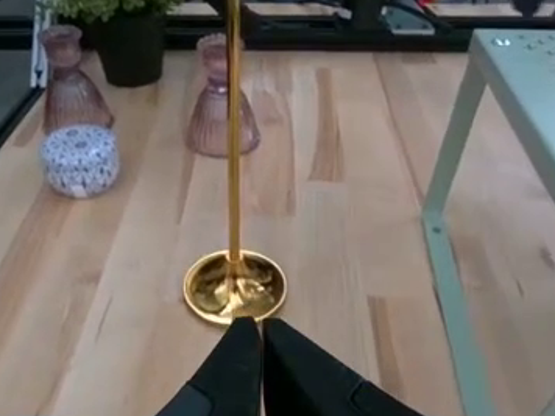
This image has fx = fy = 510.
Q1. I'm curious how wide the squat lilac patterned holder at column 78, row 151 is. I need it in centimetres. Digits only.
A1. 5.6

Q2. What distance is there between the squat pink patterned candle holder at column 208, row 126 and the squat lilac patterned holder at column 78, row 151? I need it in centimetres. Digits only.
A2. 11.9

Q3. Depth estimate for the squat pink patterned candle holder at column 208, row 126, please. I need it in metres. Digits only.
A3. 0.449

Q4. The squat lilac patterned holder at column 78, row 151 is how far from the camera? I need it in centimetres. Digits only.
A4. 39.2

